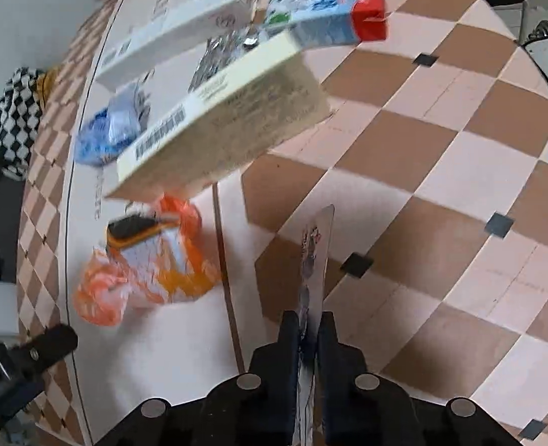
the spot at (384, 75) camera depth ... 17.3 cm.
3D distance between the spot at (223, 237) and the spot at (494, 331) ... 16.9 cm.
distance camera to the spot at (200, 379) ... 18.5 cm.
